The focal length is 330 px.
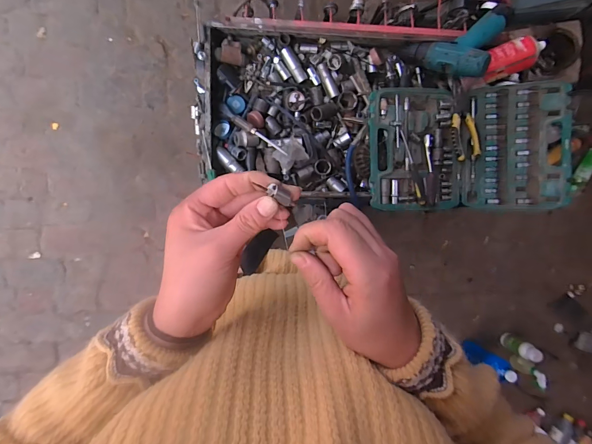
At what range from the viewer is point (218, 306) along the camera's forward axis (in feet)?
0.87

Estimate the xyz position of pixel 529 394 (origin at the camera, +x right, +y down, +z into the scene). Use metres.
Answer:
(1.162, 0.852, 1.644)

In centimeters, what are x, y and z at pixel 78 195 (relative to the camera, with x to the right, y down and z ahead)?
(-89.4, -11.2, 137.8)

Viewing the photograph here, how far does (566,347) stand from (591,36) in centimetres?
131.0

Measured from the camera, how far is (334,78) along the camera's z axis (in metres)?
0.69

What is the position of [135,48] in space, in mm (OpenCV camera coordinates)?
(-630, -684, 1297)

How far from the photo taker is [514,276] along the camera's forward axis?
4.735ft

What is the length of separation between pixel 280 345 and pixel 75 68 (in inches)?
59.45

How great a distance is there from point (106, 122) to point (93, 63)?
0.23 m

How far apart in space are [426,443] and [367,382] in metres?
0.05

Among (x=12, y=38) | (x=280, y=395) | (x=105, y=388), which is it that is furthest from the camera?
(x=12, y=38)

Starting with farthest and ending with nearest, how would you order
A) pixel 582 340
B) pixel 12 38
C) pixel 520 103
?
pixel 582 340 → pixel 12 38 → pixel 520 103

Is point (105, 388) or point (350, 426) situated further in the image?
point (105, 388)

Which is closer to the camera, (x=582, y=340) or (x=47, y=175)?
(x=47, y=175)

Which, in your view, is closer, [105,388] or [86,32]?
[105,388]

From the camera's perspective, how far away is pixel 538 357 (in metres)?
1.36

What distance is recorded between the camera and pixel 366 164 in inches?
26.51

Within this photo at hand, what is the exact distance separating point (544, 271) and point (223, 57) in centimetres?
153.1

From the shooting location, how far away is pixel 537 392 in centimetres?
162.0

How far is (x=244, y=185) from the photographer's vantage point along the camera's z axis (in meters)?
0.27

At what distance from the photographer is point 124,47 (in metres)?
1.30

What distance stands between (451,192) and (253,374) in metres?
0.58

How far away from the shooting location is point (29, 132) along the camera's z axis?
4.271 ft
